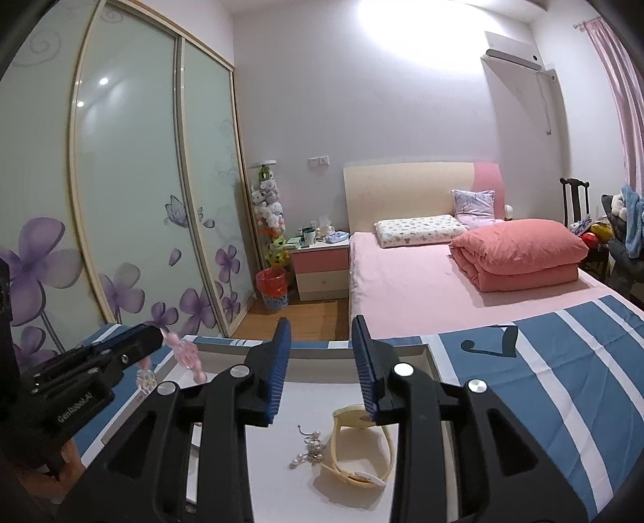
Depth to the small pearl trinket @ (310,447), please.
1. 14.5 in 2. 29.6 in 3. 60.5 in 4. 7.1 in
4
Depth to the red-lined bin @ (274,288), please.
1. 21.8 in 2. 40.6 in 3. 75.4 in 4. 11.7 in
3
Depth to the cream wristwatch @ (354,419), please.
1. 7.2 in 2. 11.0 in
1
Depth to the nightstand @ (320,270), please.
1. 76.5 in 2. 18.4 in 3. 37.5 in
1
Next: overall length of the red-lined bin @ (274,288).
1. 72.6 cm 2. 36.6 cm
2
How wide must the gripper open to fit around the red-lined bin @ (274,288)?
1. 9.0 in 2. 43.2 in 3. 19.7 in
1
